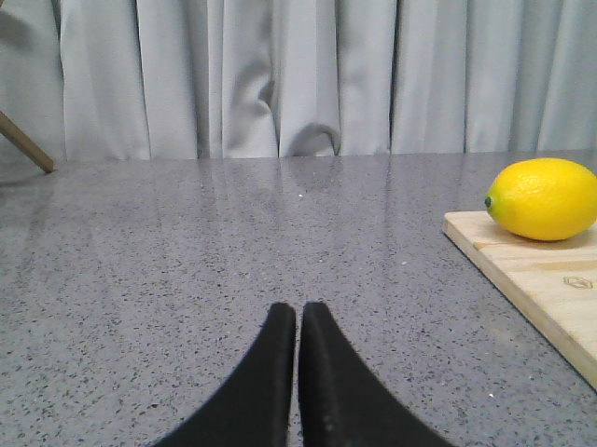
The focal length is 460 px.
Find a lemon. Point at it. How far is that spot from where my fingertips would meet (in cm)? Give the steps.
Where the fingertips would meet: at (297, 335), depth ~ 11.6 cm
Lemon: at (542, 199), depth ~ 33.6 cm
Forward = object depth - fingertip depth = 33.6 - 11.6 = 22.0 cm
Right of the fingertips ~ 17.7 cm
Down from the fingertips ~ -3.7 cm
Straight-line distance = sqrt(forward**2 + right**2 + down**2) = sqrt(22.0**2 + 17.7**2 + (-3.7)**2) = 28.5 cm
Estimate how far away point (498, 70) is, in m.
0.707
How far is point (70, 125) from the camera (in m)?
0.700
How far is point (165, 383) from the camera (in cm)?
24.8
